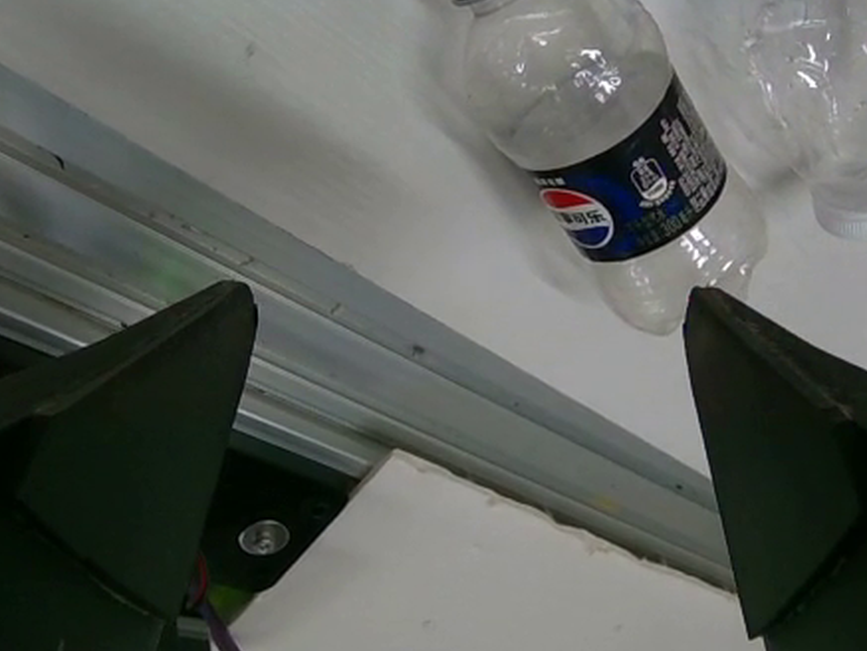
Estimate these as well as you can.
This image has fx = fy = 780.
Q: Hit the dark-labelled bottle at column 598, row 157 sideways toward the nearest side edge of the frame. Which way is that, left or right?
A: Right
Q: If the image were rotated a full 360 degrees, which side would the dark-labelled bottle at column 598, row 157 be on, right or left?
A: Right
